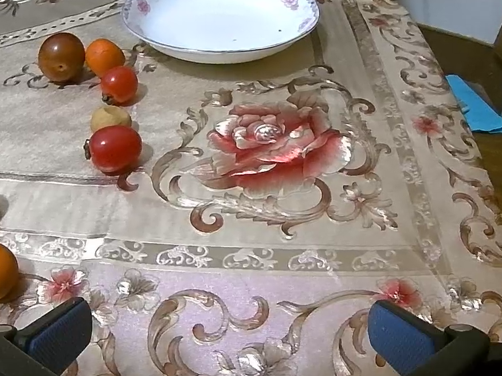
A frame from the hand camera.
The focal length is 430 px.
To move the red tomato at x=113, y=149 toward the middle of the image, do I slide it left or right?
Right.

Relative to the red tomato at x=113, y=149, is steering to the left a move away from or toward it?
Toward.

